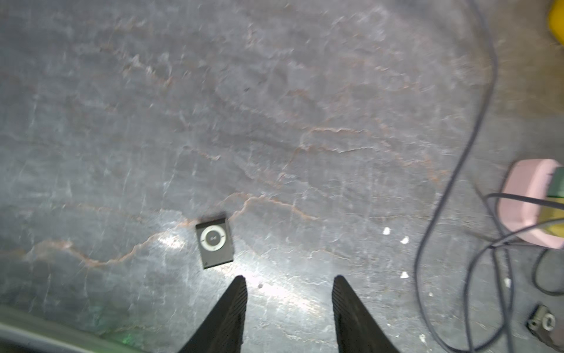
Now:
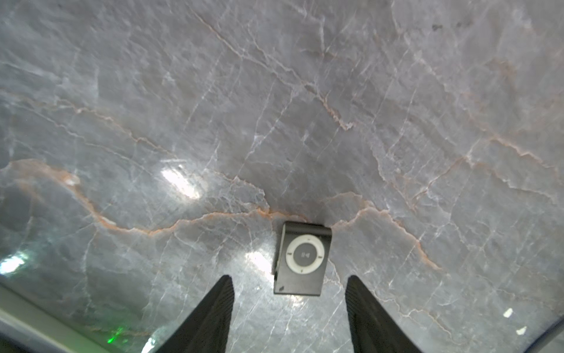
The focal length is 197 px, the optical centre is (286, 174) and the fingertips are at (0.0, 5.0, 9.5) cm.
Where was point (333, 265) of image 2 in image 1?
[242, 241]
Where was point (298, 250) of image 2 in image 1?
[207, 236]
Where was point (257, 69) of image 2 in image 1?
[153, 149]
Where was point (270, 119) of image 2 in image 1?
[169, 171]
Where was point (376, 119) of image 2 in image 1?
[232, 148]
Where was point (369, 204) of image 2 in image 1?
[249, 195]
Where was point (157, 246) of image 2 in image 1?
[126, 266]
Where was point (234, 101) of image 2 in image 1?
[146, 170]
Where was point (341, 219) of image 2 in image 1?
[235, 210]
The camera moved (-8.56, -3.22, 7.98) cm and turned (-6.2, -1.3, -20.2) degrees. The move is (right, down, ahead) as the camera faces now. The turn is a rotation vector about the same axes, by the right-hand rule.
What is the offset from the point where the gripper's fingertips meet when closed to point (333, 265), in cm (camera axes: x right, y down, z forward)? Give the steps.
Match in image 1: (242, 241)
Lens distortion: small
Corrected for the turn = (242, 241) rotated by (6.2, 1.3, 20.2) degrees = (232, 200)
Disparity in x = 232 - 333 = -101 px
Pixels from centre = 232 - 286 = -54 px
Depth = (focal length * move right - pixels from centre * move ahead) / disparity = (197 * (-8.56) - (-54) * 7.98) / (-101) = (-1686.32 - (-430.92)) / (-101) = -1255.4 / (-101) = 12.4 cm
Right of the camera ~ 3.0 cm
Down from the camera ~ 5.4 cm
From the fingertips = (right, down, depth) - fingertips = (3.0, 5.4, 12.4) - (0.0, 5.0, 9.5) = (3.0, 0.4, 2.9) cm
Between the fingers? no
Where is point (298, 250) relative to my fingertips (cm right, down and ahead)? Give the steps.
Match in image 1: (207, 236)
Lens distortion: small
Corrected for the turn = (207, 236) rotated by (6.2, 1.3, 20.2) degrees = (201, 184)
Disparity in x = 201 - 298 = -97 px
Pixels from centre = 201 - 286 = -85 px
Depth = (focal length * move right - pixels from centre * move ahead) / disparity = (197 * (-8.56) - (-85) * 7.98) / (-97) = (-1686.32 - (-678.3)) / (-97) = -1008.02 / (-97) = 10.4 cm
Right of the camera ~ 0.6 cm
Down from the camera ~ 3.7 cm
From the fingertips = (right, down, depth) - fingertips = (0.6, 3.7, 10.4) - (0.0, 5.0, 9.5) = (0.6, -1.3, 0.9) cm
Between the fingers? maybe
